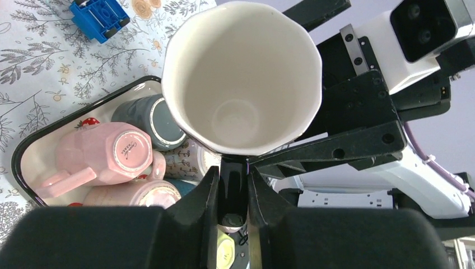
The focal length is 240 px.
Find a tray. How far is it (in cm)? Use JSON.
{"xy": [33, 167], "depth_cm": 28.7}
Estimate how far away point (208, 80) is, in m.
0.151
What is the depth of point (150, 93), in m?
0.432
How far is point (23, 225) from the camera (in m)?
0.033
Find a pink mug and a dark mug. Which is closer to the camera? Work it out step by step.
Pink mug: at (104, 152), depth ≈ 25.7 cm
Dark mug: at (144, 112), depth ≈ 33.0 cm
Depths: 25.7 < 33.0
Closer: pink mug
